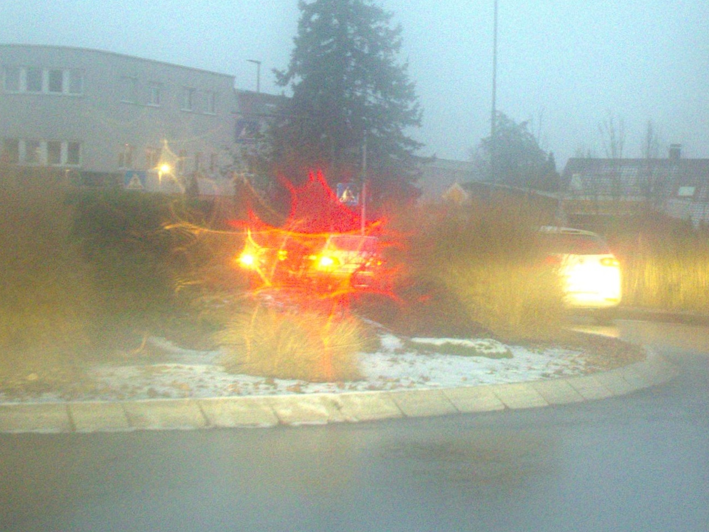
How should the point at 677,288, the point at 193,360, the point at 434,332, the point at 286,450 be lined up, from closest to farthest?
the point at 286,450
the point at 193,360
the point at 434,332
the point at 677,288

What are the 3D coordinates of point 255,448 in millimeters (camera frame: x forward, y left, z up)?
(12146, 635, -1162)

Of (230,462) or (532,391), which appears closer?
(230,462)

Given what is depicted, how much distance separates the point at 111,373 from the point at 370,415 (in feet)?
5.92

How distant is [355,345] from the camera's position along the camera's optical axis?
44.4 feet

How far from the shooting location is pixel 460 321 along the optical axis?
639 inches

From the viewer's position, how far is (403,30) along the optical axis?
77425 mm

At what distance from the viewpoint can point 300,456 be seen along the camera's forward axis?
41.0 ft

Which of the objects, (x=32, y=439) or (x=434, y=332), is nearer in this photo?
(x=32, y=439)

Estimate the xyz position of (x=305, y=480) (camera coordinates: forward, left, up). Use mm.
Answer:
(13329, 343, -1497)

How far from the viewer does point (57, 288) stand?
1258 centimetres

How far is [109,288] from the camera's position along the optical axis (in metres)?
13.3

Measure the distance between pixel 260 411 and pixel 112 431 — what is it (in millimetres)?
1070

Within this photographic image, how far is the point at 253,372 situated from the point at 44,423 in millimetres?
2176

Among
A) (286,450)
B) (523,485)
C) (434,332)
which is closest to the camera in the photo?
(286,450)

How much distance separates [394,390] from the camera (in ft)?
43.0

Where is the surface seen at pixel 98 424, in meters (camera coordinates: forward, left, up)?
(11.59, 1.56, -0.96)

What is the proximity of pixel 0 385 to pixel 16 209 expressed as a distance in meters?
1.17

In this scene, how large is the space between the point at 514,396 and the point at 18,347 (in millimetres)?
3526

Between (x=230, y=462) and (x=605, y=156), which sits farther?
(x=605, y=156)

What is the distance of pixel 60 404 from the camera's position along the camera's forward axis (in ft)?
38.5

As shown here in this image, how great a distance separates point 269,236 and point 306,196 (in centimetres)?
88

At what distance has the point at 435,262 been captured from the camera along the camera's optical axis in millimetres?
18532
